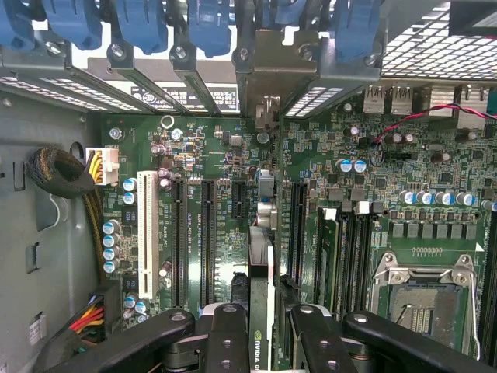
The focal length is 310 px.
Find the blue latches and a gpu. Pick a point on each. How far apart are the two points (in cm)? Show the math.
Blue latches: pixel (210, 23), depth ≈ 8.3 cm
Gpu: pixel (259, 273), depth ≈ 13.6 cm
Difference across the image ≈ 8.4 cm
Depth difference = 13.6 − 8.3 = 5.3 cm
Total distance = √(difference across the image² + depth difference²) = √(8.4² + 5.3²) = 9.9 cm
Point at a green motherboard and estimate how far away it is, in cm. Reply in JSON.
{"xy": [217, 155], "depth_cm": 21.0}
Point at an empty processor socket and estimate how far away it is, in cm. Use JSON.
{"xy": [423, 299], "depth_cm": 22.0}
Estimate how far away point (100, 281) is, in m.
0.220
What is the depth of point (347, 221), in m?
0.213
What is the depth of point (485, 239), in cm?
21.7
